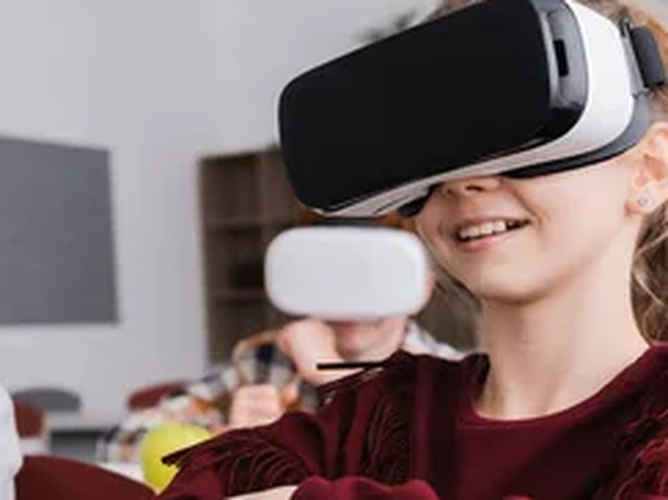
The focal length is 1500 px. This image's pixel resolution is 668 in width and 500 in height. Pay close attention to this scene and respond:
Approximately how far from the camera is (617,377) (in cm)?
114

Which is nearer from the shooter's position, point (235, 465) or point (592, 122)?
point (592, 122)

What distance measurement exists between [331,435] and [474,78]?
41 cm

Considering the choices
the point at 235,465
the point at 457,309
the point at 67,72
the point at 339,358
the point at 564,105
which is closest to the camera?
the point at 564,105

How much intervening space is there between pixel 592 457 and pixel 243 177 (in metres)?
7.21

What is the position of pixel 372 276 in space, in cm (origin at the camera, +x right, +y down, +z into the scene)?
(6, 4, 236)

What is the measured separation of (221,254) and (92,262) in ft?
3.72

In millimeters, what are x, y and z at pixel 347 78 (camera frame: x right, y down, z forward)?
(9, -119, 1045)

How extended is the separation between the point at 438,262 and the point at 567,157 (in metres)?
0.20

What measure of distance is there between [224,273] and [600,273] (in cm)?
707

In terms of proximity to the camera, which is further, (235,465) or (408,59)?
(235,465)

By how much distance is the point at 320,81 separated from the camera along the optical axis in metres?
1.07

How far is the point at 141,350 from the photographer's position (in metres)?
7.59

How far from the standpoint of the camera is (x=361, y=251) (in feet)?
7.76

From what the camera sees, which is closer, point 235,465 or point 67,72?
point 235,465

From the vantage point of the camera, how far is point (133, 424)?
308 cm

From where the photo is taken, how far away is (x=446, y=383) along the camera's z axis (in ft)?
4.12

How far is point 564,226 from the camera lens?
1.13 m

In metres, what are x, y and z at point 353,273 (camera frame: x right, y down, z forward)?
(0.03, 0.04, 2.38)

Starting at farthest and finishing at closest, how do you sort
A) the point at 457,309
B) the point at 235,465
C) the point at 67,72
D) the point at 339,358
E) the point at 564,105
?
the point at 67,72
the point at 339,358
the point at 457,309
the point at 235,465
the point at 564,105

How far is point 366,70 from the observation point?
1030mm

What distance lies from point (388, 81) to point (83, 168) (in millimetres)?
6333

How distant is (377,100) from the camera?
1.03 m
